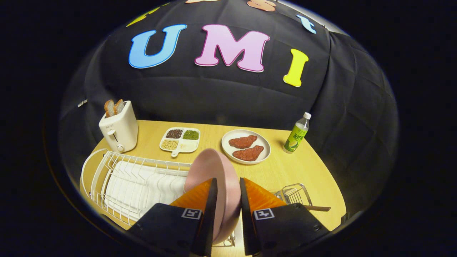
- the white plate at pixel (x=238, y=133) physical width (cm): 18.8
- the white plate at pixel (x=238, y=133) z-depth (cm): 50.3
